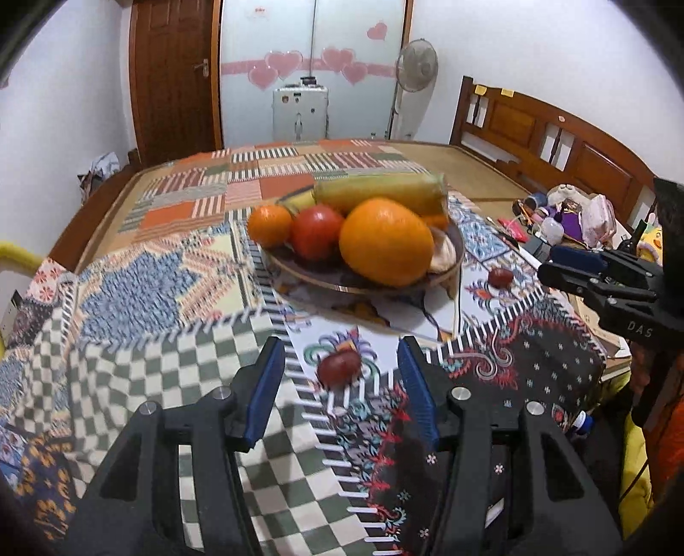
A grasp on the large orange at (385, 242) requires a jaw opening of about 6.3 cm.
Of the small smooth red-brown fruit at (340, 367) and the red tomato at (314, 232), nearest the camera position is the small smooth red-brown fruit.
A straight line from the small smooth red-brown fruit at (340, 367) to the large orange at (385, 242) would be 7.9 cm long.
